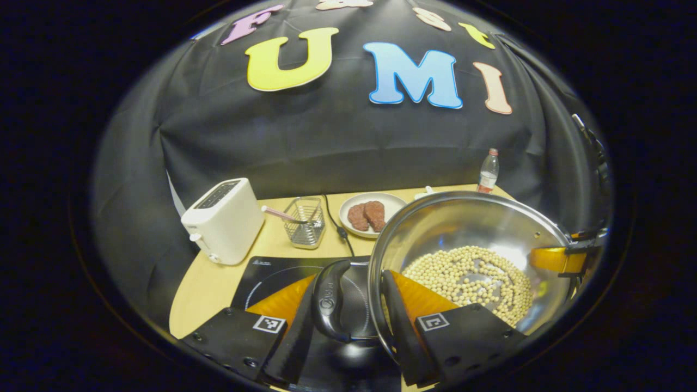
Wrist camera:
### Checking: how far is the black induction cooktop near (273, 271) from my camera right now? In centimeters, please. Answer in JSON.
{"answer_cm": 29.6}

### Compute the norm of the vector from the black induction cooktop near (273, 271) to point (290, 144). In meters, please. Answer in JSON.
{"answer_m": 0.462}

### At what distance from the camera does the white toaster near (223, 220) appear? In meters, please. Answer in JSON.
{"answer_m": 0.324}

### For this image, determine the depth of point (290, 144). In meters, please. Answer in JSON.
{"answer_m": 0.553}

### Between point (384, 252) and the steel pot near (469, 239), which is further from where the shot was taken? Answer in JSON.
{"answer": "steel pot near (469, 239)"}

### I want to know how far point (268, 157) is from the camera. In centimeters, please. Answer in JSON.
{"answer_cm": 56.7}

